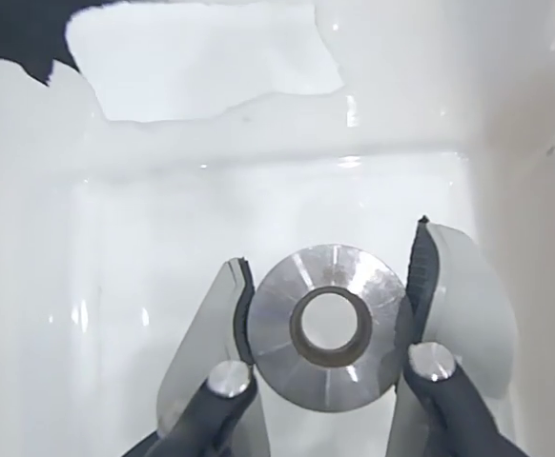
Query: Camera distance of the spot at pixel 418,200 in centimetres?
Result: 19.2 cm
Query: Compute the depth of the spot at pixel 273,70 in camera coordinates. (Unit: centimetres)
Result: 14.3 cm
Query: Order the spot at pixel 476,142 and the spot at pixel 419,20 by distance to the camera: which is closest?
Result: the spot at pixel 419,20
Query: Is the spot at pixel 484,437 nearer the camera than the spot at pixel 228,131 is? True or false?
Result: true
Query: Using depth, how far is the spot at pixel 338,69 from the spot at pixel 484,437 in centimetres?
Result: 11.2 cm
